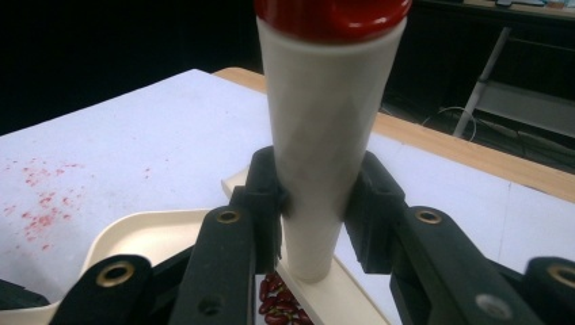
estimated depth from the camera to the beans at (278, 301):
0.204 m.
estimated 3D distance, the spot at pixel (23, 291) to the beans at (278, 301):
0.155 m.
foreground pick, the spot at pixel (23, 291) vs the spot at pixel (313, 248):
The spot at pixel (313, 248).
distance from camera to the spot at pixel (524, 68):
1.252 m.
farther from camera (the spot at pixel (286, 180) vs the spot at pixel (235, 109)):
The spot at pixel (235, 109).
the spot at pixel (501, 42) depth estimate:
1.212 m.
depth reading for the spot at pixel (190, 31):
1.257 m.
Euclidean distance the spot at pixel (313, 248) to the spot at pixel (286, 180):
0.031 m.
